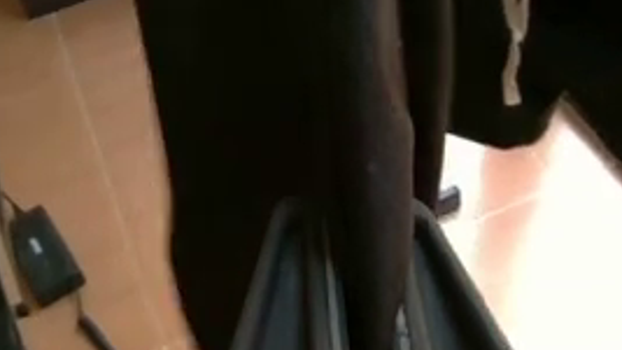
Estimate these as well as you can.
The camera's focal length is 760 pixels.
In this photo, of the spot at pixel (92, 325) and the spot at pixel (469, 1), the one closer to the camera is the spot at pixel (469, 1).
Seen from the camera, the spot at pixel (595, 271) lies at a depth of 1.33 meters.
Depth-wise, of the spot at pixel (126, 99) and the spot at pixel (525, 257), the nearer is the spot at pixel (525, 257).
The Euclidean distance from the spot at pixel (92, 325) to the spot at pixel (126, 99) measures 0.59 meters.
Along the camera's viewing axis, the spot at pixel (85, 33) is 1.90 meters out.
